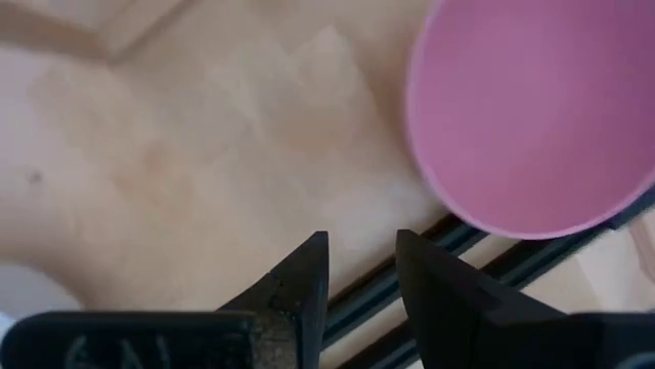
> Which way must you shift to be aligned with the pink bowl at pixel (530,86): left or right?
right
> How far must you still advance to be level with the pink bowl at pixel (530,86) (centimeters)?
13.9cm
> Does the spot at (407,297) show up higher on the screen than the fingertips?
no
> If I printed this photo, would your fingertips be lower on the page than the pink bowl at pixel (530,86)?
yes
